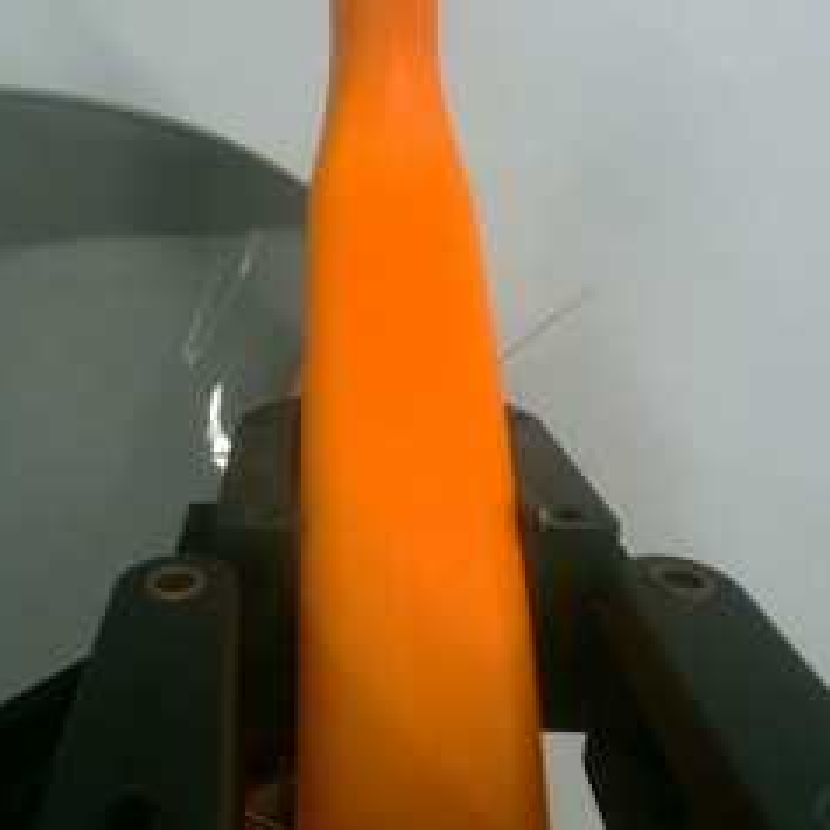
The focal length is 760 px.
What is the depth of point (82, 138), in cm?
17.4
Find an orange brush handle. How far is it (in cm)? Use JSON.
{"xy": [422, 733], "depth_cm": 6.8}
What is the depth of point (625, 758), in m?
0.069
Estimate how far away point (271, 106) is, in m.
0.200
